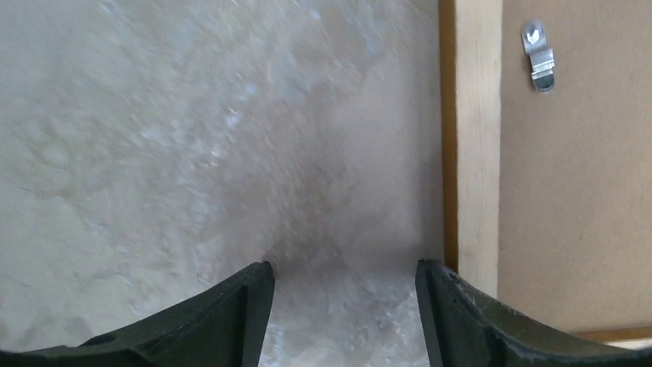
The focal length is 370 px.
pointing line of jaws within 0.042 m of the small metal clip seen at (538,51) No
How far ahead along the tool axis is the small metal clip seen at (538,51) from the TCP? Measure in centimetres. 4.5
